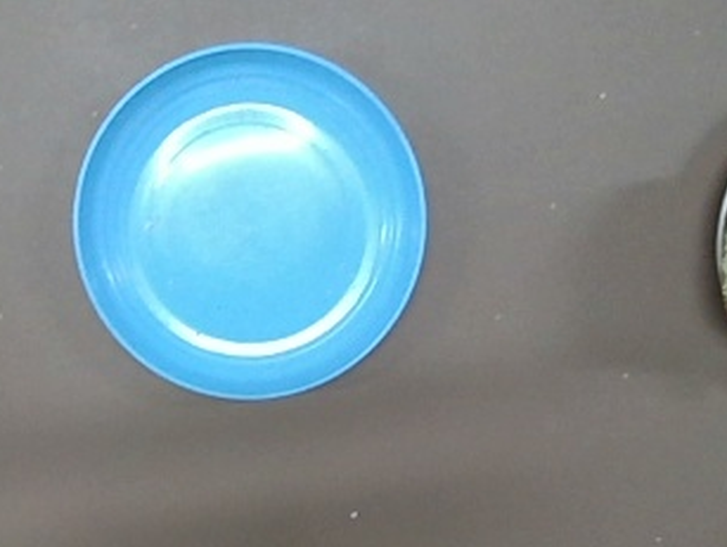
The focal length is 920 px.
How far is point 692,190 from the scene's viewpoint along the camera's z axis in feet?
1.90

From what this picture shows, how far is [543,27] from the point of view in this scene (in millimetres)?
559

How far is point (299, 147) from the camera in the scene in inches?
21.11

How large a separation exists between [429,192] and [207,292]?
0.14 meters

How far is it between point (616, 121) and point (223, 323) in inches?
10.00

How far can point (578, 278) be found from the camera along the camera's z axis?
1.881ft

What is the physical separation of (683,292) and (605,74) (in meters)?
0.14

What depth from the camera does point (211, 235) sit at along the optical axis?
1.752 feet

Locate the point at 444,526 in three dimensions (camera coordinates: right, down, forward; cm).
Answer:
(5.0, 15.9, 57.4)

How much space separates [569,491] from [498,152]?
21.2cm

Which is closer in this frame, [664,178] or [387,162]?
[387,162]

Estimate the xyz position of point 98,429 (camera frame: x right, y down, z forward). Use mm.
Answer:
(-162, 95, 541)

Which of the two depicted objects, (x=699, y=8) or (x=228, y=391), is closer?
(x=228, y=391)

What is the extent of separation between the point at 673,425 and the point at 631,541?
77mm

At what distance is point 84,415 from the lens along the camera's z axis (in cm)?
53.9

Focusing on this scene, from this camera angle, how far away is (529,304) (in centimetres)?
57.0

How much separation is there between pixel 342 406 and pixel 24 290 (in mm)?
204

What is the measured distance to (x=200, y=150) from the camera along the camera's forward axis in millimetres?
529

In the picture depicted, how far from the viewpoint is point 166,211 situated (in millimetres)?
528

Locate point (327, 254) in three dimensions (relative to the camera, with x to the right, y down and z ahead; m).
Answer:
(-0.022, -0.010, 0.543)
